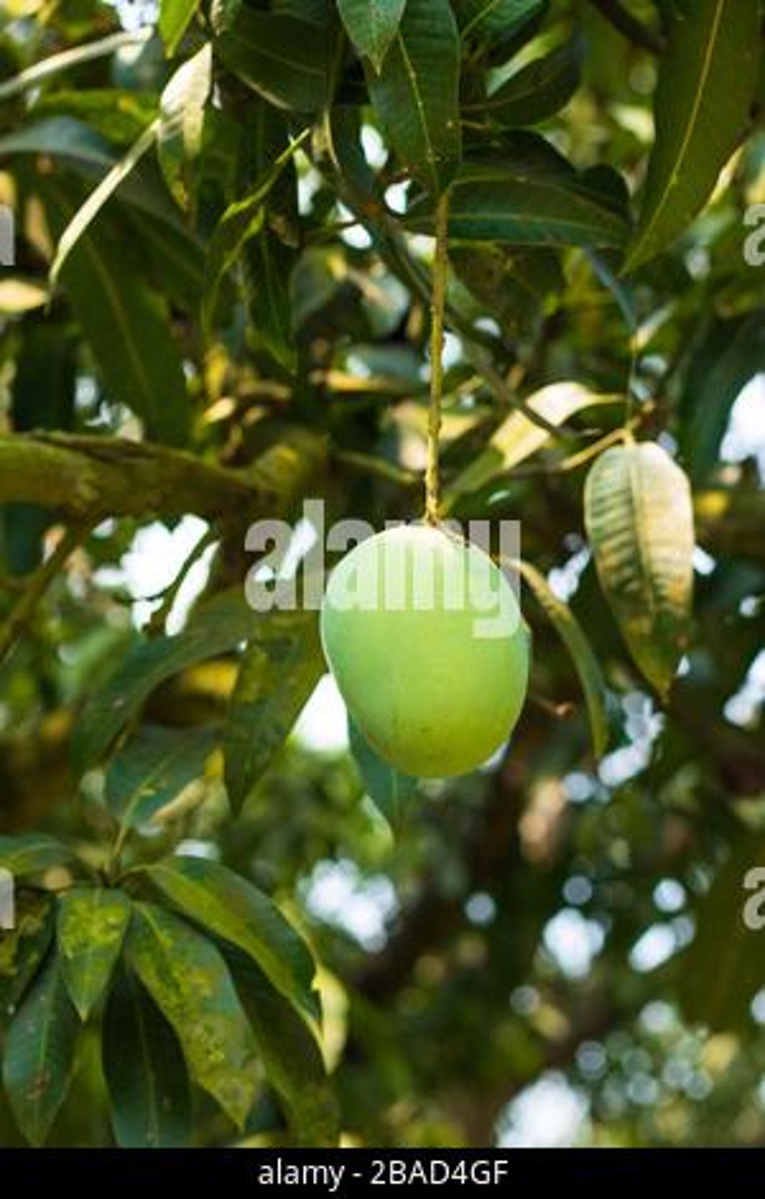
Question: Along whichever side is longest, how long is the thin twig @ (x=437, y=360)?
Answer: 13.2 cm

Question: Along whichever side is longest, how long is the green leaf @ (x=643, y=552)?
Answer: 11.9 cm

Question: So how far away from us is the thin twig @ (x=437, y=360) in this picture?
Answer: 115.1 cm

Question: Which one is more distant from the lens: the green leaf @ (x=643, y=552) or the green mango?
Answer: the green leaf

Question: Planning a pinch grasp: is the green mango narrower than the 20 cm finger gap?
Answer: yes

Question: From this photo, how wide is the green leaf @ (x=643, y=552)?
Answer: 4.6 cm

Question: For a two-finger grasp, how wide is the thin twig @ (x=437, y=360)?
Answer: 0.4 cm

